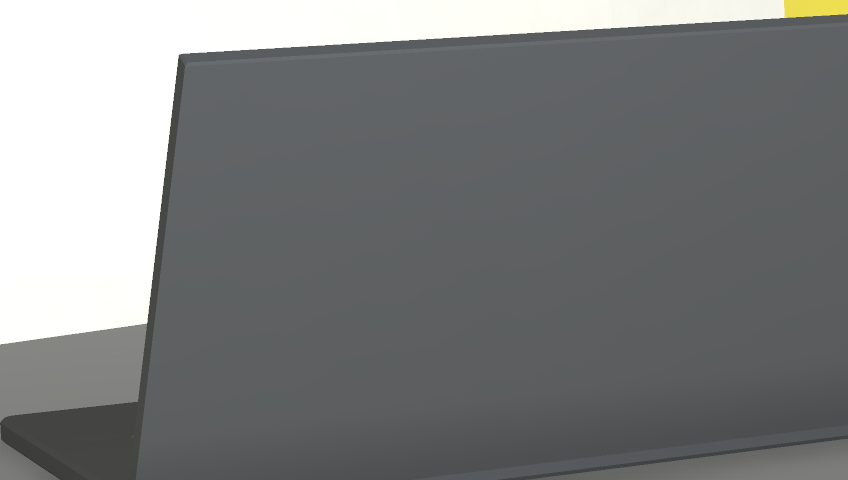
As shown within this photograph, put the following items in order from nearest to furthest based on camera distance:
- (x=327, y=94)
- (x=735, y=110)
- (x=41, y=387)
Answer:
(x=327, y=94) → (x=735, y=110) → (x=41, y=387)

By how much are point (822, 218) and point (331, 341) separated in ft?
0.706

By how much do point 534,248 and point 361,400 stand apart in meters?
0.093

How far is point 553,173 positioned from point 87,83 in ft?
8.842

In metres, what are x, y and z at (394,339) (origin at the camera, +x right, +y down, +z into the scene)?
(-0.012, 0.040, 1.062)

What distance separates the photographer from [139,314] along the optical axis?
3772mm

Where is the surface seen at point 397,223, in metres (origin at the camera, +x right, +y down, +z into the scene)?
(-0.010, -0.006, 1.027)

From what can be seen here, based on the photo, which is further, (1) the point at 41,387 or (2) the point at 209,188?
(1) the point at 41,387

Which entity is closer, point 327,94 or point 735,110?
point 327,94

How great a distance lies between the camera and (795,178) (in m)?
1.089

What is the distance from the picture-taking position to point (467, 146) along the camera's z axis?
40.06 inches

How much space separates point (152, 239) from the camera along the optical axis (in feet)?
12.421

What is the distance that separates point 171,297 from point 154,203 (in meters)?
2.793

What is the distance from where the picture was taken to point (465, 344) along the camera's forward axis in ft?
3.535

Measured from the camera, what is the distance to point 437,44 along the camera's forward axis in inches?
38.88

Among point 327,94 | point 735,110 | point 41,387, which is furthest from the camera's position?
point 41,387

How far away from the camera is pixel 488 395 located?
43.27 inches

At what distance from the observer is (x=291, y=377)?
3.459 ft

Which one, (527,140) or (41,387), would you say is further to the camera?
(41,387)

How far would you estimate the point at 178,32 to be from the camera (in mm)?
3810

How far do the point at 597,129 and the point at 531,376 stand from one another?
121mm

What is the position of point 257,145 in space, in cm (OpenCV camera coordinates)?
(-6.1, -3.5, 98.2)

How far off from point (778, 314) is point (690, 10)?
369.9cm
